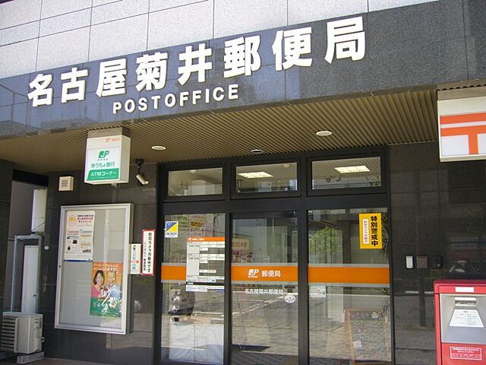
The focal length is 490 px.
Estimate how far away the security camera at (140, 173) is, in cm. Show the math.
Edge pixels: (137, 158), (144, 185)
Physical size ≈ 38.1 cm
Size in the image = sqrt((144 - 137)^2 + (185 - 158)^2) = 28 px
Depth = focal length * physical size / size in the image = 490 * 38.1 / 28 = 666.8 cm
